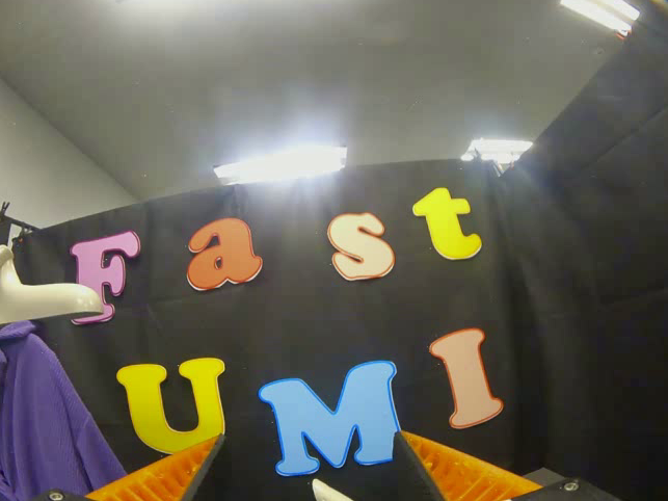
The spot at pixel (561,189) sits 723 millimetres from the camera.
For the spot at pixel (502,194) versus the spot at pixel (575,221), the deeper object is the spot at pixel (502,194).
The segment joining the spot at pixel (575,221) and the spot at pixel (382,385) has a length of 664 millimetres.
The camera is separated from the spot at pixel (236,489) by 626 millimetres.
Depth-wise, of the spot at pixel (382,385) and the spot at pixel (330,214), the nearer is the spot at pixel (382,385).
